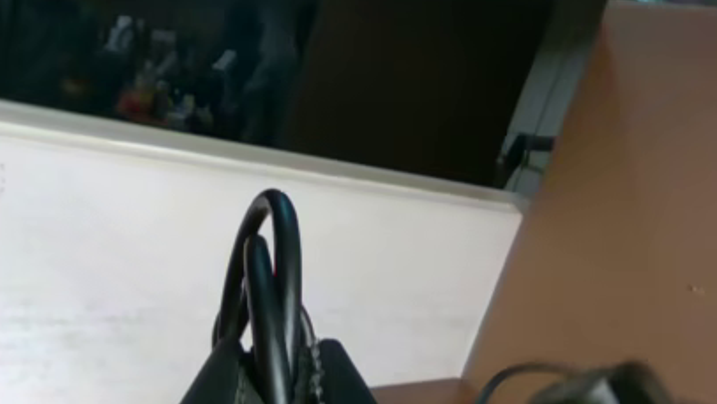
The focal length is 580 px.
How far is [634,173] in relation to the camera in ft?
3.262

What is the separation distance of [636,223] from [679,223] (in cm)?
6.1

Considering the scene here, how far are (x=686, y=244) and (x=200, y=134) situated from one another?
0.743 meters

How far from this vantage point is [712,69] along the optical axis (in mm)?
922

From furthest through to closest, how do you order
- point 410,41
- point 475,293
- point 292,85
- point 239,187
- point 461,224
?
1. point 475,293
2. point 461,224
3. point 410,41
4. point 292,85
5. point 239,187

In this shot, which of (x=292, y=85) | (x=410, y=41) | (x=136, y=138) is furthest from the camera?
(x=410, y=41)

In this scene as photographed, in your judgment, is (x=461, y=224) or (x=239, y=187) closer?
(x=239, y=187)

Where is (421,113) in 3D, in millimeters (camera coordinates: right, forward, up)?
(108, 1041, 159)

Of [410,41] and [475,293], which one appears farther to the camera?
[475,293]

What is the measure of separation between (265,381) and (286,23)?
2.620 ft

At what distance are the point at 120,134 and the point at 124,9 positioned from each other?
0.173 meters

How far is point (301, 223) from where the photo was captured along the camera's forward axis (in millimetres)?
814

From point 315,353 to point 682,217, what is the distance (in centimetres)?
98.4

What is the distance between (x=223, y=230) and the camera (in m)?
0.738

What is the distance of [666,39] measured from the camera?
3.191 feet

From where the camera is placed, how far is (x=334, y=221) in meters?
0.853

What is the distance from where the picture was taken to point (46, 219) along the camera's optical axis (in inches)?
23.26

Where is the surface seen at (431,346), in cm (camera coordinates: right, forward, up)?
(13.2, 111.7, -27.0)

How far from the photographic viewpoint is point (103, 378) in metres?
0.704

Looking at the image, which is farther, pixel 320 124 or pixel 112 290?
pixel 320 124

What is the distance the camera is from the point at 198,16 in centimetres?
73.7

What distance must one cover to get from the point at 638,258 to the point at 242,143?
0.657 m

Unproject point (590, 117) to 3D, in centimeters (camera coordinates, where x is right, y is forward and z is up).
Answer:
(40.2, 105.6, 15.1)
